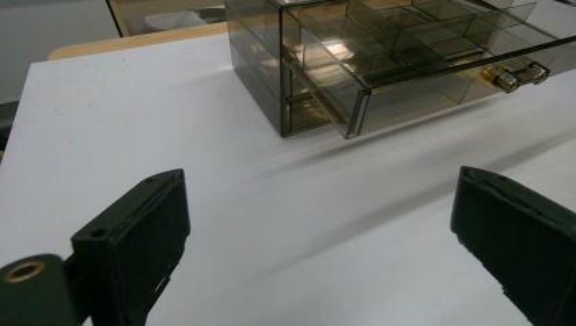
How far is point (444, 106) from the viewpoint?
6.80 inches

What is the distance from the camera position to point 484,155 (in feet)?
0.786

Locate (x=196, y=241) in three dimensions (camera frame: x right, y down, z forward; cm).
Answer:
(-5.8, 4.9, 18.4)

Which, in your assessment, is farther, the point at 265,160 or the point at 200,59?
the point at 200,59

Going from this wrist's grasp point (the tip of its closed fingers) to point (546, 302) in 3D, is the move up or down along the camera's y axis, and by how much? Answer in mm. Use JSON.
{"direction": "down", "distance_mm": 23}

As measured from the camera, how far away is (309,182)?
218 millimetres

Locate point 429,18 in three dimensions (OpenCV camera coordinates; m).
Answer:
(0.115, -0.118, 0.237)

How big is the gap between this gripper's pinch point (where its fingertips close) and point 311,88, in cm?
8.3

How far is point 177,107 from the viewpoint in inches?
11.04

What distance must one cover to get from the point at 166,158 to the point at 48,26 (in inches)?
49.89

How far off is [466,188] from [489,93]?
0.134 meters

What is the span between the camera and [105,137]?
0.820ft

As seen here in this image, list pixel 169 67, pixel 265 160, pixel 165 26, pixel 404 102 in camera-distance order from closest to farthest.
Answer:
pixel 404 102, pixel 265 160, pixel 169 67, pixel 165 26

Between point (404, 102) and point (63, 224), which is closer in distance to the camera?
point (404, 102)

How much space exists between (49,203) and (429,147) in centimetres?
29.1

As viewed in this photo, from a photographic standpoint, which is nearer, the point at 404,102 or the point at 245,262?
the point at 404,102

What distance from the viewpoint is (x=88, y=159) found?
0.762ft

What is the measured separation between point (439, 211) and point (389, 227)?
0.131 feet

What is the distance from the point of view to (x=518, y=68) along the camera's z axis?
6.86 inches

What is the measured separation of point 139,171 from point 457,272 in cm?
22.6

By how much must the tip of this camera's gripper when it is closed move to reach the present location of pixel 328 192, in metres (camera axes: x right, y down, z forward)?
(0.019, 0.013, 0.098)

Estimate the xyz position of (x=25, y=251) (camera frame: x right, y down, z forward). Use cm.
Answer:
(-16.0, 5.4, 17.8)

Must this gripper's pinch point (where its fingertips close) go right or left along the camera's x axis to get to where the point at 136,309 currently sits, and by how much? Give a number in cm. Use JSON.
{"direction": "left", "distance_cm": 4.3}

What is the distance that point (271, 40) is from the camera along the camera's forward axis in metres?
0.204

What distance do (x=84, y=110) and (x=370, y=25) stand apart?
265 mm

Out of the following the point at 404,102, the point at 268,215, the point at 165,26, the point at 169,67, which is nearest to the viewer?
the point at 404,102

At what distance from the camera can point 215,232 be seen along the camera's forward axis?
18.8cm
